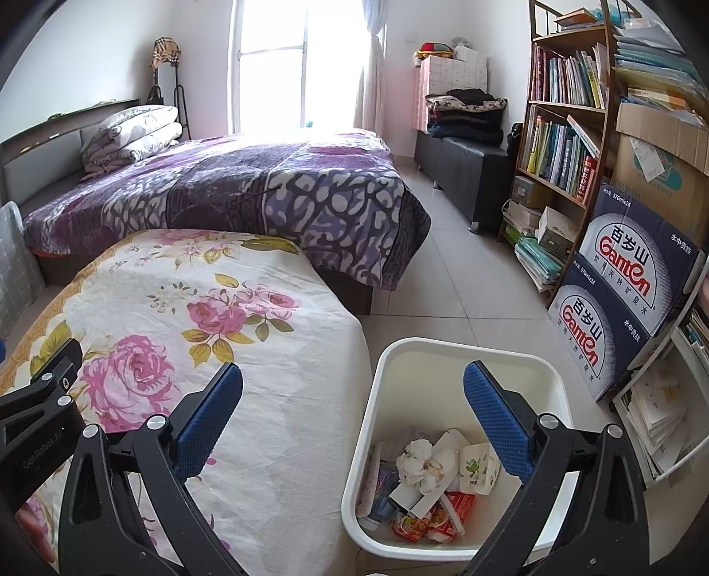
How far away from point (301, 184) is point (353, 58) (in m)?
2.26

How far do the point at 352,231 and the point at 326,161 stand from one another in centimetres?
23.1

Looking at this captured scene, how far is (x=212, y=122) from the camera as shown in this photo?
206.8 centimetres

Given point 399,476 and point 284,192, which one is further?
point 284,192

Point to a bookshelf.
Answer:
(563, 124)

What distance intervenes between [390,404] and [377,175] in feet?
1.43

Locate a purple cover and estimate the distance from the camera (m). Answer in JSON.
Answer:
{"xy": [266, 186], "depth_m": 0.512}

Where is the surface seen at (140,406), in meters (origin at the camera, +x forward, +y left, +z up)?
(0.195, 0.217, -0.119)

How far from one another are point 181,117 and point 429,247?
2736 mm

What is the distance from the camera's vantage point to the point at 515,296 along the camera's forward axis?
0.81 meters

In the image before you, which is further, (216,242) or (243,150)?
(243,150)

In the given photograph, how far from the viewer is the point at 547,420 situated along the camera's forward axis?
6.0cm

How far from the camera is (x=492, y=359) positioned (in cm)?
27.9

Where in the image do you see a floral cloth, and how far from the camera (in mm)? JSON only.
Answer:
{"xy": [186, 319], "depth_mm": 298}

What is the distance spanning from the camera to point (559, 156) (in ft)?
2.27

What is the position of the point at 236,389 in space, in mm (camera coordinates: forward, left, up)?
(99, 48, -41)

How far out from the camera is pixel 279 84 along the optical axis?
6.456 ft

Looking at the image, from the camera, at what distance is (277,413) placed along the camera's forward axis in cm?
21.8

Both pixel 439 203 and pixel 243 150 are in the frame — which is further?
pixel 439 203

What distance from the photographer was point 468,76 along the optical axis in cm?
139.8

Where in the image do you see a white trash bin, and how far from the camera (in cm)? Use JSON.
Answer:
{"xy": [448, 350], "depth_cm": 28.6}
